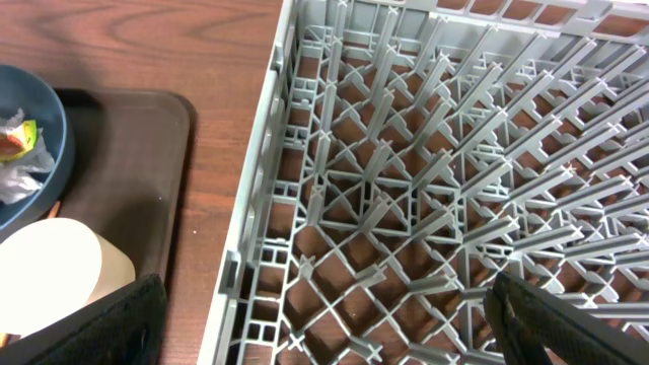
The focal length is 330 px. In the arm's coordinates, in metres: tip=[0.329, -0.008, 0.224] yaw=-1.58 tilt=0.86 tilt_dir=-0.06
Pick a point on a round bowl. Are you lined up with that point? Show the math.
Round bowl: pixel (27, 94)
Where the gripper would land if lowered vertically: (305, 321)
Offset right in the picture ≈ -0.294 m
Offset up in the picture ≈ 0.209 m
Picture right, in the arm's axes = (cos(yaw), sin(yaw)) = (cos(-1.58), sin(-1.58)) = (-0.009, -1.000)
Picture up, in the arm's axes = (-sin(yaw), cos(yaw)) = (1.000, -0.009)
Move = offset right × picture right + offset up × picture up = -0.294 × (-0.009, -1.000) + 0.209 × (1.000, -0.009) = (0.212, 0.292) m
New position = tip + move = (0.329, -0.008) + (0.212, 0.292) = (0.541, 0.284) m
Length of the move = √(0.212² + 0.292²) = 0.361 m
Lined up (within 0.02 m)? 0.361 ≥ 0.02, so no
